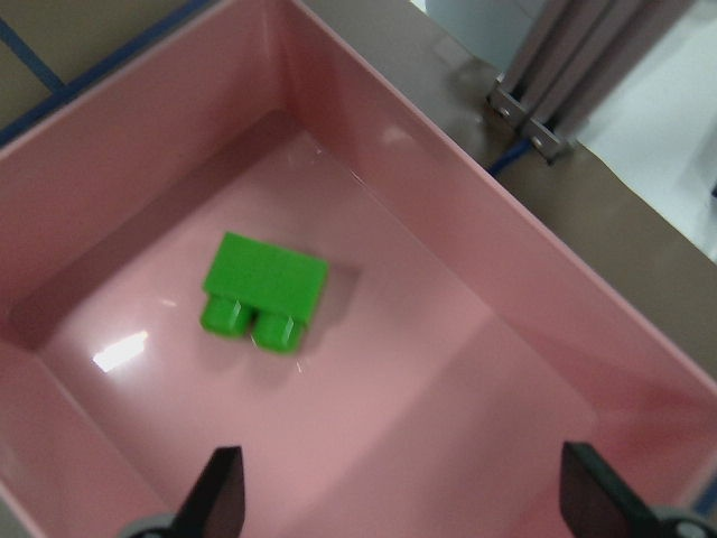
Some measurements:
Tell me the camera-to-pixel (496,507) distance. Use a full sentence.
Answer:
Pixel (496,507) is at a depth of 0.303 metres.
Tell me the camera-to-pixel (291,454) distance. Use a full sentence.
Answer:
Pixel (291,454) is at a depth of 0.303 metres.
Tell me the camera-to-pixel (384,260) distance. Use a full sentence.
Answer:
Pixel (384,260) is at a depth of 0.338 metres.
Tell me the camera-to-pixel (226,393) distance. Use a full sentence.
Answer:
Pixel (226,393) is at a depth of 0.309 metres.
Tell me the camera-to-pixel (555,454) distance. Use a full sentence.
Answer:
Pixel (555,454) is at a depth of 0.313 metres.
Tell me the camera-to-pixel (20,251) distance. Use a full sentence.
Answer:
Pixel (20,251) is at a depth of 0.286 metres.
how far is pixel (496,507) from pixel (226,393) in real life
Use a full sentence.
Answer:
Pixel (226,393) and pixel (496,507) sit about 0.171 metres from each other.
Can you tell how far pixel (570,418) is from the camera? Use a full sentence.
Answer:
From where the picture was taken, pixel (570,418) is about 0.319 metres away.
